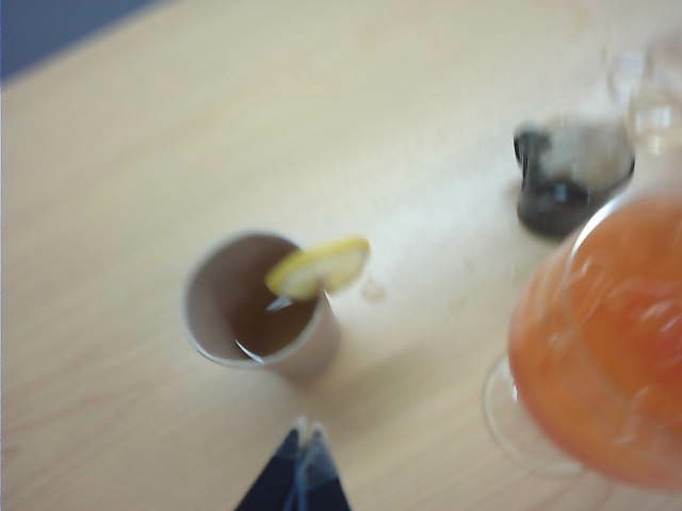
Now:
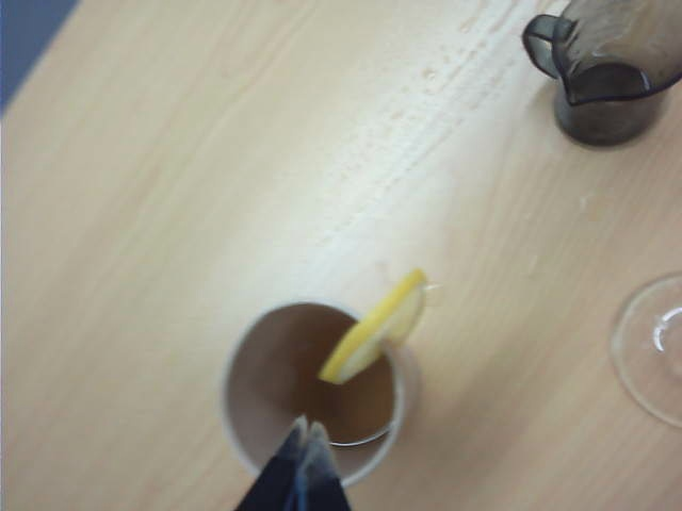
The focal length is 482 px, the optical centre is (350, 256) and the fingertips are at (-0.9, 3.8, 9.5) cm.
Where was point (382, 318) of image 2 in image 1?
[326, 254]
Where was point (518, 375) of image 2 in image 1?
[410, 374]
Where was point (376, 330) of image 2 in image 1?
[318, 262]
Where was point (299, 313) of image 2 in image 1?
[271, 246]
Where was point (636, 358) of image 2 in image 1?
[499, 396]
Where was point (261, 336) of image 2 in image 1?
[236, 253]
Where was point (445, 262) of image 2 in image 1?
[393, 272]
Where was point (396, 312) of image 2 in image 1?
[338, 257]
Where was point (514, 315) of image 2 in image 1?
[427, 329]
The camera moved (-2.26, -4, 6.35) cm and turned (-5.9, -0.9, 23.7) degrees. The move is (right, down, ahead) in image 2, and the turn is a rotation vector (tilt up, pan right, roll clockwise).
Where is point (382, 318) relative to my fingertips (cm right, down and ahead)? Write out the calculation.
Match in image 1: (326, 254)
Lens distortion: small
With the camera's turn undone = (326, 254) rotated by (5.9, 0.9, -23.7) degrees = (324, 214)
Shift in y = 214 - 318 = -104 px
Pixels from centre = 214 - 256 = -42 px
Depth = (focal length · move down - pixels from centre · move ahead) / shift = (482 · (-4) - (-42) · 6.35) / (-104) = (-1928 - (-266.7)) / (-104) = -1661.3 / (-104) = 16.0 cm
Right of the camera = (x - centre x) · depth / focal length = (382 - 350) · 16.0 / 482 = 1.1 cm
Down from the camera = (y - centre y) · depth / focal length = (318 - 256) · 16.0 / 482 = 2.1 cm
Offset = (right, down, depth) - fingertips = (1.1, 2.1, 16.0) - (-0.9, 3.8, 9.5) = (2.0, -1.7, 6.5) cm
If I closed now, would that point be between the fingertips? no
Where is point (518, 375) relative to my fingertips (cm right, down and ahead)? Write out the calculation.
Match in image 1: (410, 374)
Lens distortion: small
With the camera's turn undone = (410, 374) rotated by (5.9, 0.9, -23.7) degrees = (448, 289)
Shift in y = 289 - 375 = -86 px
Pixels from centre = 289 - 256 = 33 px
Depth = (focal length · move down - pixels from centre · move ahead) / shift = (482 · (-4) - 33 · 6.35) / (-86) = (-1928 - 209.55) / (-86) = -2137.55 / (-86) = 24.9 cm
Right of the camera = (x - centre x) · depth / focal length = (518 - 350) · 24.9 / 482 = 8.7 cm
Down from the camera = (y - centre y) · depth / focal length = (375 - 256) · 24.9 / 482 = 6.1 cm
Offset = (right, down, depth) - fingertips = (8.7, 6.1, 24.9) - (-0.9, 3.8, 9.5) = (9.6, 2.3, 15.4) cm
If I closed now, would that point be between the fingertips? no
